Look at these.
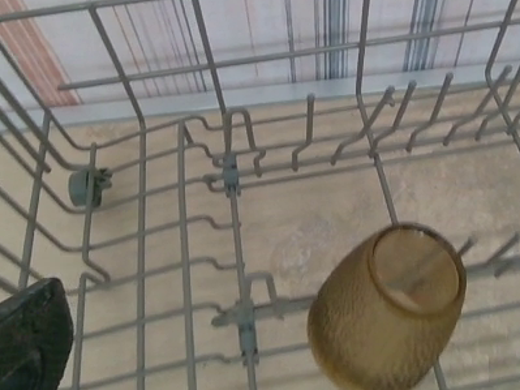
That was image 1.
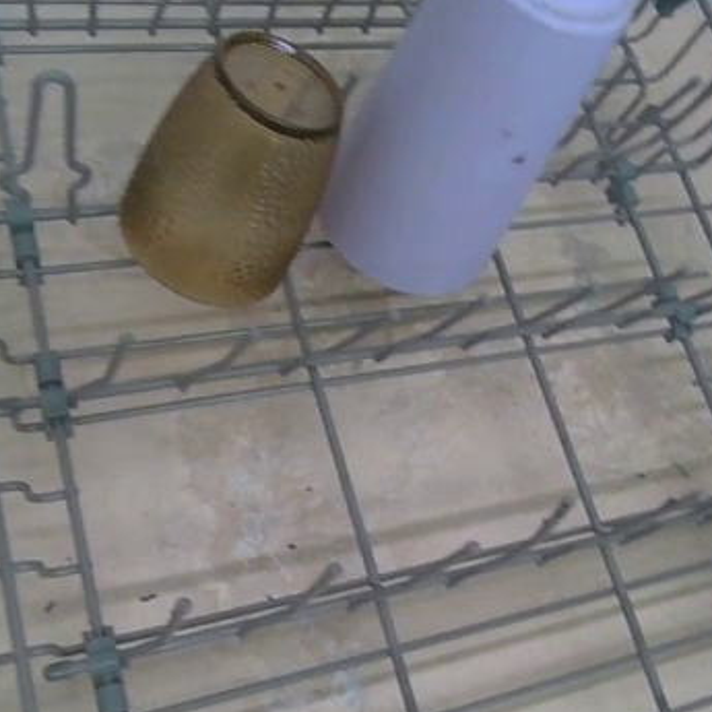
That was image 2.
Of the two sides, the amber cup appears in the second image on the left.
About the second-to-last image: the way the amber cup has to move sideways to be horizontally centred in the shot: left.
